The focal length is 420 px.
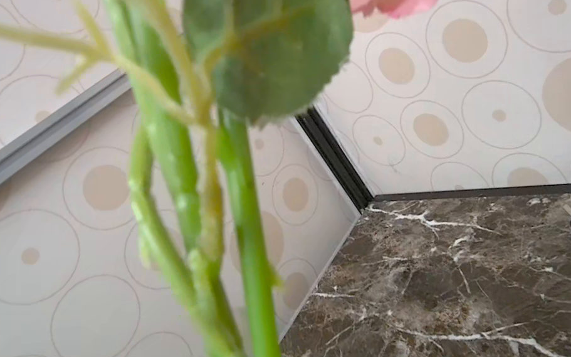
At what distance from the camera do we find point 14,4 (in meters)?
0.54

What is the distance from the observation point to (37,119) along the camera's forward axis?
0.55 metres

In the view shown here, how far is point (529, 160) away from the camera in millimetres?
562

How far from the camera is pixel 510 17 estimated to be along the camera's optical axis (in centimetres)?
45.6

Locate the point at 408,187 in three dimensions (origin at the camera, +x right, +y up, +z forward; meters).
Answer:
(0.228, -0.014, 0.754)

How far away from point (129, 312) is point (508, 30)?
59.5 cm

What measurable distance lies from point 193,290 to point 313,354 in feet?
1.80

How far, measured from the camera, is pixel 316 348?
0.60 metres

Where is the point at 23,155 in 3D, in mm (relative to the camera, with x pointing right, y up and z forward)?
(-305, 28, 523)

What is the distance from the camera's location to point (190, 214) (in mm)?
82

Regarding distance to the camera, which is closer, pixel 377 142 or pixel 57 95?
pixel 57 95

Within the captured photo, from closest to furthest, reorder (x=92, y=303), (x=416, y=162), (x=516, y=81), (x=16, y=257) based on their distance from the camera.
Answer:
1. (x=516, y=81)
2. (x=16, y=257)
3. (x=92, y=303)
4. (x=416, y=162)

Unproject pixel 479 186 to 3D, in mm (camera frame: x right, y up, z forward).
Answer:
(311, -10, 648)

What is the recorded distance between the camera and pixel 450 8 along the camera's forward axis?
0.49 metres

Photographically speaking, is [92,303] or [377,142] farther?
[377,142]

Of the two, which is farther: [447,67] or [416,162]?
[416,162]

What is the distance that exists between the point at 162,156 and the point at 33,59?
57.0cm

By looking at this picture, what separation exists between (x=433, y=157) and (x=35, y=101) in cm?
57.2

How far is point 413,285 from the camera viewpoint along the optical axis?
0.56m

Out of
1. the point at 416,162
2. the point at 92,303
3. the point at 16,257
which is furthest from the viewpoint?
the point at 416,162

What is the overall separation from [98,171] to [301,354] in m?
0.36

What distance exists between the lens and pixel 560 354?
0.38 meters

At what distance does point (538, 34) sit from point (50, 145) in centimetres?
59.2
